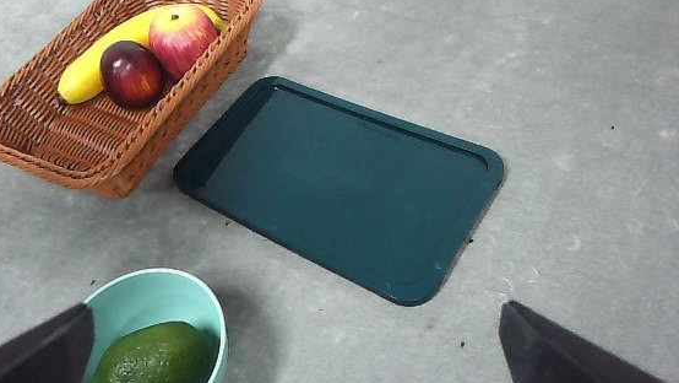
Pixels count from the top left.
* **the dark maroon round fruit @ column 132, row 75 grip opening:** 6 centimeters
* **the brown woven wicker basket @ column 97, row 145–the dark maroon round fruit @ column 132, row 75 distance:** 8 centimeters
